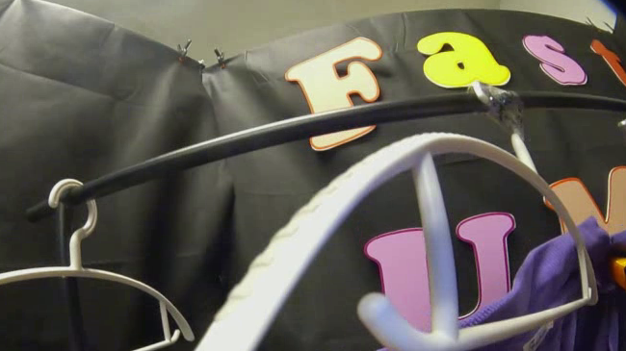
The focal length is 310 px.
need distance the black rail near <254, 145> to the surface at <48, 262>
A rough figure will do.
Answer:
Somewhere around 13 in.
How far does the camera sit from the black rail near <254, 145>? A rough figure will do.
Answer:
It's 8 in away.
Of the surface at <48, 262> and the surface at <314, 313>, which one is farther from the camera?
Answer:
My answer is the surface at <314, 313>.
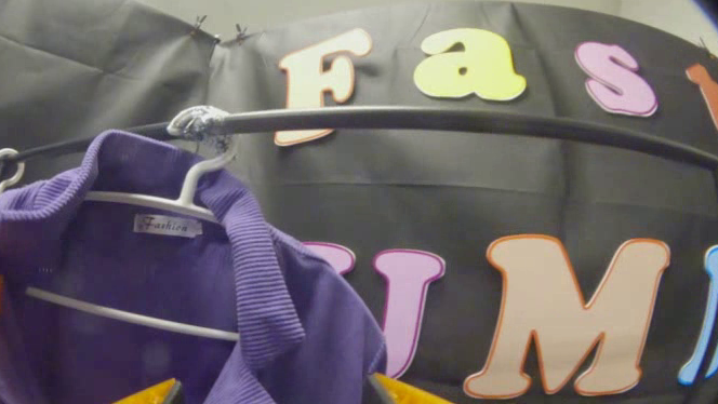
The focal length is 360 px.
need distance the surface at <427, 56> to the black rail near <494, 126>
A rough figure will do.
Answer:
Somewhere around 25 in.
How far does the camera sit from the black rail near <494, 126>? A rough figure will do.
Answer:
It's 8 in away.
Of the surface at <440, 362> and the surface at <526, 58>, which one is farther from the camera?
Answer:
My answer is the surface at <526, 58>.
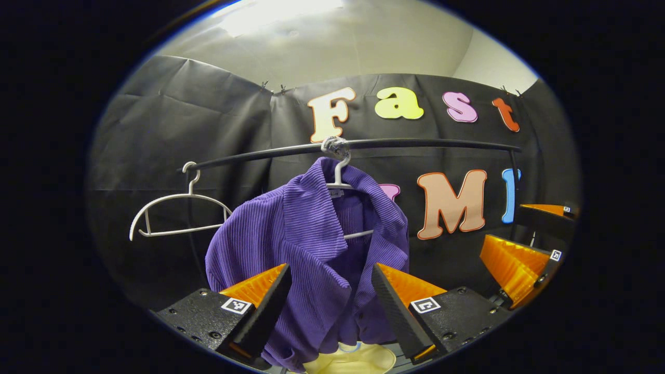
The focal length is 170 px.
need distance the purple shirt near <312, 243> to the surface at <217, 208>
A rough figure will do.
Answer:
Somewhere around 21 in.
How far does the camera sit from the purple shirt near <312, 243>? A rough figure will do.
Answer:
It's 7 in away.
Of the surface at <217, 208> and the surface at <294, 218>, which one is farther from the camera?
Answer:
My answer is the surface at <217, 208>.
